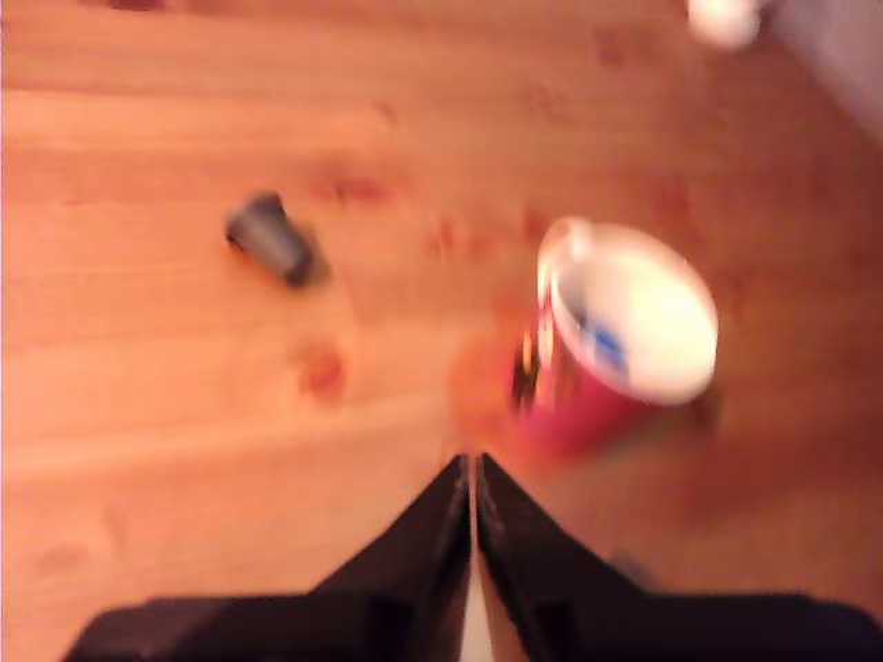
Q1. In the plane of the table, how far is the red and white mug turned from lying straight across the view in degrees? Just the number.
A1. 69

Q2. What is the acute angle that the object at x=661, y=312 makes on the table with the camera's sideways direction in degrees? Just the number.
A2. 72

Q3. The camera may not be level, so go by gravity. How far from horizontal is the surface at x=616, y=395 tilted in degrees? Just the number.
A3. 87

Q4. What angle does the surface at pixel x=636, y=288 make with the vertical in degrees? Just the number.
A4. 10

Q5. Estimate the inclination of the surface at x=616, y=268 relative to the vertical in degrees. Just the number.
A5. 11

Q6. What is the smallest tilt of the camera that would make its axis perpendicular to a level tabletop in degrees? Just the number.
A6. 38

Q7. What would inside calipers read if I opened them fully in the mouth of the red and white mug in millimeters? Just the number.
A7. 76

